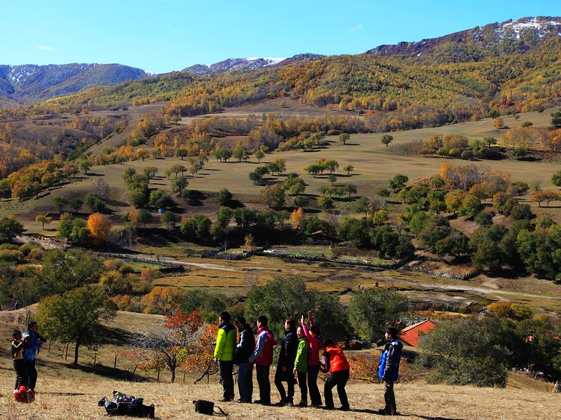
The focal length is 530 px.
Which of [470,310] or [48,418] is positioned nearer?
[48,418]

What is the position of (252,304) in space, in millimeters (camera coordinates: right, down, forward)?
(-2153, 7263, 40766)

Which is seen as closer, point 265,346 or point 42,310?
point 265,346

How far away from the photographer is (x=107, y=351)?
32643mm

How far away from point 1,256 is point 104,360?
183 ft

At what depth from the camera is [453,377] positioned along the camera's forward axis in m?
28.4

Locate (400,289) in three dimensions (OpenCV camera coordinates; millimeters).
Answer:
(15944, 10590, 70738)

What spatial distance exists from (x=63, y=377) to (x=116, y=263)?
188 feet

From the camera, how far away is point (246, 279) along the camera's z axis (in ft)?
230

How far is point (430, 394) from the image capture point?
17.5 metres

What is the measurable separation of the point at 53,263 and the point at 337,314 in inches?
1399

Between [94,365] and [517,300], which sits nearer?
[94,365]

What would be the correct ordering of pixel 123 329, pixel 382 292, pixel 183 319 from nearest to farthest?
pixel 183 319 < pixel 123 329 < pixel 382 292

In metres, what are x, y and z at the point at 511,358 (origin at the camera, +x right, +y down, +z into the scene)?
(17.24, 11.12, 39.72)

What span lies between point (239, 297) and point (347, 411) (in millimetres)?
49276

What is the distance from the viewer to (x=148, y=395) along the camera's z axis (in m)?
15.2

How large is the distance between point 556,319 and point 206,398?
51.7 m

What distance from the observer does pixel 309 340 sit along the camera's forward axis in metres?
13.0

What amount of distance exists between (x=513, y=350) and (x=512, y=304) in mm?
22144

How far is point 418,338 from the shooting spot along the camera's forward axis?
43.0 meters

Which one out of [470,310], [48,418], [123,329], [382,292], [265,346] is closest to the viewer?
[48,418]

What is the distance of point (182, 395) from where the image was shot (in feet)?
51.0

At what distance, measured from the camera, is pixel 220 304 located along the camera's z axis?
50.2 m
